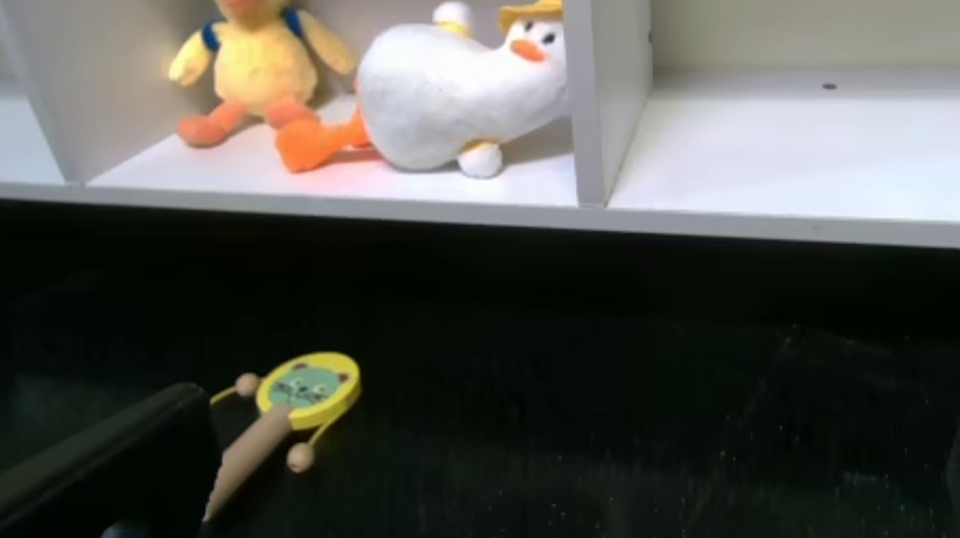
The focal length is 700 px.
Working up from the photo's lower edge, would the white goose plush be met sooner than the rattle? no
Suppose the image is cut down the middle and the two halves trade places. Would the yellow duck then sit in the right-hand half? yes
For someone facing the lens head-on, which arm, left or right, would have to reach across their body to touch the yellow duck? left
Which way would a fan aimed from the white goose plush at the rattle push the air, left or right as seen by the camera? left
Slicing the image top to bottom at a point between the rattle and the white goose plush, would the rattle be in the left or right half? left
